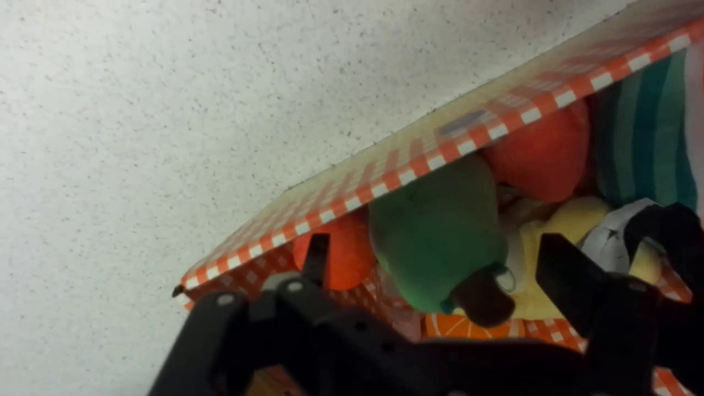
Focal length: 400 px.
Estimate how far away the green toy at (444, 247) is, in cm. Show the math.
Real size: about 5.2 cm
Edges: (379, 261), (503, 236)
Size in the image = sqrt((503 - 379)^2 + (261 - 236)^2) = 126 px
Depth = focal length * real size / size in the image = 400 * 5.2 / 126 = 16.5 cm
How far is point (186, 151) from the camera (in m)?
0.239
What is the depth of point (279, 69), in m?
0.214
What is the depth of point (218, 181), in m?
0.249
